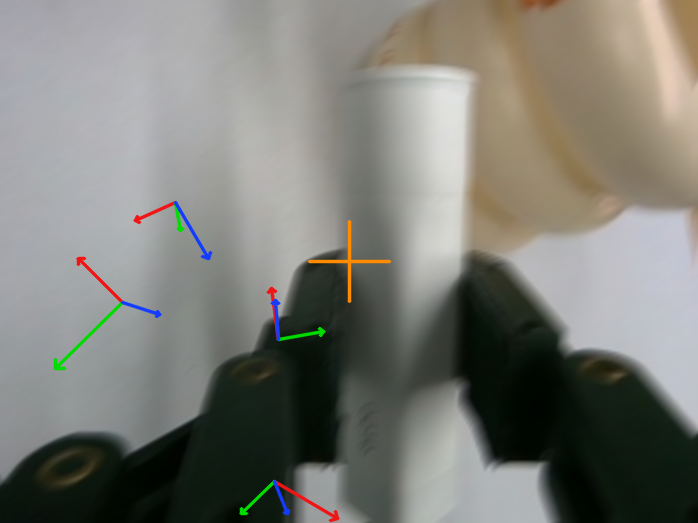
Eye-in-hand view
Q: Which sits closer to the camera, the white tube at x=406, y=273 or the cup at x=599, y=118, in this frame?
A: The white tube is closer to the camera.
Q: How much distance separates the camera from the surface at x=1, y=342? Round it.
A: Depth: 4 inches.
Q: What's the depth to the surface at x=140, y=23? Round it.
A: It's about 5 inches away.
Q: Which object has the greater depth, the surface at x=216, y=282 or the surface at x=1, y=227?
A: I think the surface at x=216, y=282.
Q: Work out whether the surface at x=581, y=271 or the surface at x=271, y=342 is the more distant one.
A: The surface at x=581, y=271, it's more distant.
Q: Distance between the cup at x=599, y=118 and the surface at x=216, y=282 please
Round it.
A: About 4 inches apart.
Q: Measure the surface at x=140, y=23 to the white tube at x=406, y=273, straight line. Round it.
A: Somewhere around 4 inches.
